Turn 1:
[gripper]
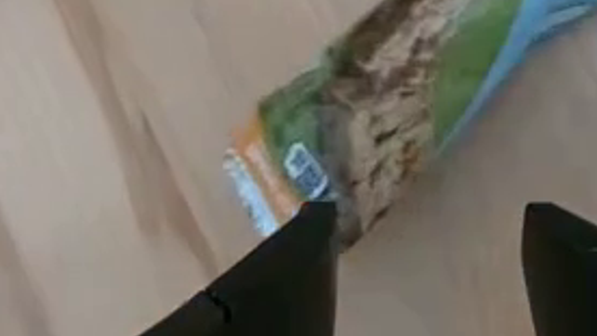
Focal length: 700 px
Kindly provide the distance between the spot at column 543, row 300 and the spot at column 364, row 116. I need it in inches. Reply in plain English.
My estimate is 1.8 inches.
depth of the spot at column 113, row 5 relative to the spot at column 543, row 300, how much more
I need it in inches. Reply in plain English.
My estimate is 3.1 inches.
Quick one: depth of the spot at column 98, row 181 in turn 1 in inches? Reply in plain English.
The depth is 6.9 inches.
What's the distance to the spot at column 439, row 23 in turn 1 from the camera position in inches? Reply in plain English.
It's about 4.7 inches away.
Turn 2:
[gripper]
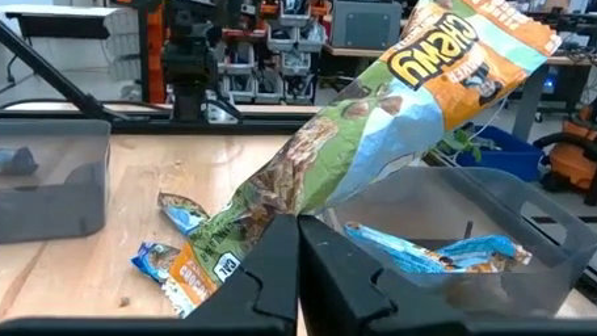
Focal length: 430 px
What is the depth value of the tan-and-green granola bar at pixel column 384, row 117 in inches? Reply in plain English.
Maybe 4.6 inches.
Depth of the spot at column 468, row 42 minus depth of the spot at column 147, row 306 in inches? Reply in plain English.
That's about -8.2 inches.
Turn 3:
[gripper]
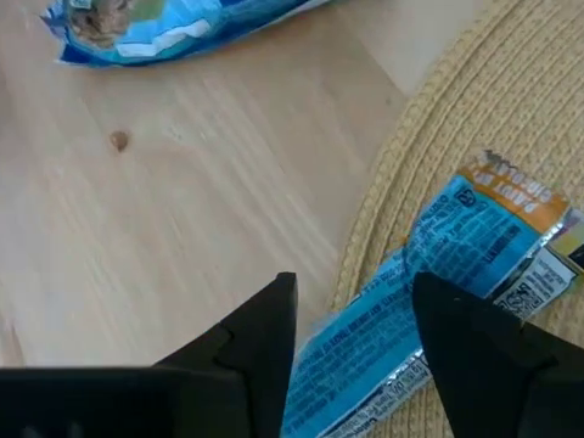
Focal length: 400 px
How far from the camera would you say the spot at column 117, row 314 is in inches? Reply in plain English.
Looks like 5.8 inches.
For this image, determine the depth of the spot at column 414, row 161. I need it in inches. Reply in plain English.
Its depth is about 4.5 inches.
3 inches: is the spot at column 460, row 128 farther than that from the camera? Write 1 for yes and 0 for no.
1
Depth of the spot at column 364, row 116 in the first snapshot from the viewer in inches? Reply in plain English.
4.9 inches, roughly.
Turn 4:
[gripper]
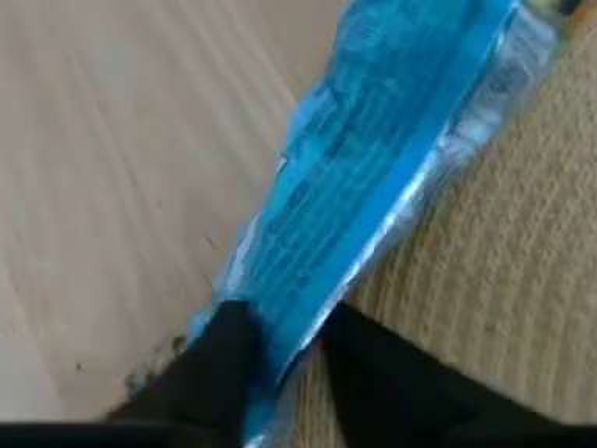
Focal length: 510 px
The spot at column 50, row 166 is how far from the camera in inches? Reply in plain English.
5.3 inches or so.
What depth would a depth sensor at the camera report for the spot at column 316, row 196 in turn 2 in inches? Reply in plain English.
About 4.4 inches from the camera.
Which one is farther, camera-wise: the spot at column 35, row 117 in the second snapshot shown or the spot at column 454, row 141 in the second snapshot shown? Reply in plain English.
I'd go with the spot at column 35, row 117 in the second snapshot shown.
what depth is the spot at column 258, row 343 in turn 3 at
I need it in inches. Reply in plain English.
2.6 inches, roughly.
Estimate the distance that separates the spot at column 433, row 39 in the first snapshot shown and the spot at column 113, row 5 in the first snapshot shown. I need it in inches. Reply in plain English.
Straight line: 3.5 inches.
